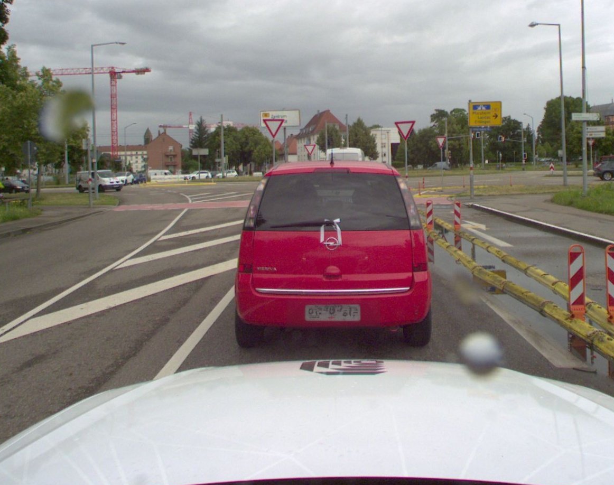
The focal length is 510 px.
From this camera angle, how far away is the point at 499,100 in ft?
72.7

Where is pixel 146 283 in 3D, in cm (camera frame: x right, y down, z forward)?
(-219, 51, 738)

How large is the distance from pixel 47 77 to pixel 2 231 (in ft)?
78.7

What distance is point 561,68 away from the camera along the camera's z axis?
92.3ft

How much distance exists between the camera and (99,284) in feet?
24.6

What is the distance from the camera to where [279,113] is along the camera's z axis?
22817 mm

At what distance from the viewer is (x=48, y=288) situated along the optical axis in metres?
7.45

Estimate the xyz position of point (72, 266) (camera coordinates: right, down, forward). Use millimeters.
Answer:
(-3945, 352, 9127)

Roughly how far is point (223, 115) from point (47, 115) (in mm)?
35315

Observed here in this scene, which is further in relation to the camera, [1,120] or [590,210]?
[1,120]

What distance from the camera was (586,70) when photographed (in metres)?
17.1

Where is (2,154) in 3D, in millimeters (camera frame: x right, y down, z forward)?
(-23730, -7005, 41081)

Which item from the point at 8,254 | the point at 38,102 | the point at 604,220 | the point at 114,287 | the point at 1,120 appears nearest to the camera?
the point at 114,287

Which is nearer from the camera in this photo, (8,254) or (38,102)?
(8,254)

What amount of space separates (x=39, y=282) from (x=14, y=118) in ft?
104

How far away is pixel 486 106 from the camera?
872 inches

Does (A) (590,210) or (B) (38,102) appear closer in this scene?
(A) (590,210)

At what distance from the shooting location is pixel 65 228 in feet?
55.2

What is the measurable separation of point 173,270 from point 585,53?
1649 centimetres

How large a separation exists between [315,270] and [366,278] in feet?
1.32

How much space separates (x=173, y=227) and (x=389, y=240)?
11846mm

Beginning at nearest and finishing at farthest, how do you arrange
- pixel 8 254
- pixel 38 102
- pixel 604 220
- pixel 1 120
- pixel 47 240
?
1. pixel 8 254
2. pixel 604 220
3. pixel 47 240
4. pixel 38 102
5. pixel 1 120

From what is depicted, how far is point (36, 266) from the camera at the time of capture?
9.65 meters
